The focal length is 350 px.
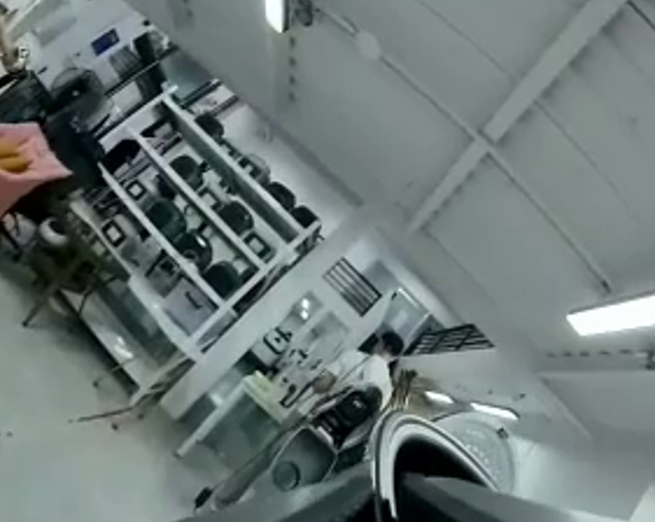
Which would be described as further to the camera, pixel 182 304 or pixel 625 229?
pixel 182 304

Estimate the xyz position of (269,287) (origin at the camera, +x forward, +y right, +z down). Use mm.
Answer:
(3090, -512, 229)

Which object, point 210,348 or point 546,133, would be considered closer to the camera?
point 546,133

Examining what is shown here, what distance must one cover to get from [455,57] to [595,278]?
5.704 feet

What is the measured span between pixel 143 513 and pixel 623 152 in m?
2.982

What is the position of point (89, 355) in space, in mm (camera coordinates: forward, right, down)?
(2322, -1755, 635)

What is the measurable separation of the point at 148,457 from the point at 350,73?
3021 mm

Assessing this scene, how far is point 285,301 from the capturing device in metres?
3.091

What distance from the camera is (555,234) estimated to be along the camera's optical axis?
2.110 metres

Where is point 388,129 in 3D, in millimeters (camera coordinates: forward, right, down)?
(2791, 471, -1081)

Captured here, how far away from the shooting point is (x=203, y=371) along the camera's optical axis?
2.818 metres

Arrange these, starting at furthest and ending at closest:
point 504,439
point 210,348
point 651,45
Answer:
point 210,348, point 651,45, point 504,439

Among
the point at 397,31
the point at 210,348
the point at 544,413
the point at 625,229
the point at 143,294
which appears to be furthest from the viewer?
the point at 544,413

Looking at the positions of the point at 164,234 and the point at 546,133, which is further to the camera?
the point at 164,234

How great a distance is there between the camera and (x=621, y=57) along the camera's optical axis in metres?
1.131

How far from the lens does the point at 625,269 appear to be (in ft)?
5.808

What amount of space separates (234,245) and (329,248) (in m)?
0.869

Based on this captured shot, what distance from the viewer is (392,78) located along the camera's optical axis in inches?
92.81

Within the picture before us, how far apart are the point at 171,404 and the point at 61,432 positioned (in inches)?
52.23

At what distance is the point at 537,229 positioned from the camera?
2.229 metres

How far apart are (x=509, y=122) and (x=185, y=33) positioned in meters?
3.924

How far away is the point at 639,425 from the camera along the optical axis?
7.795 ft

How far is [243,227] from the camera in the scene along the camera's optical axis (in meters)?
2.950
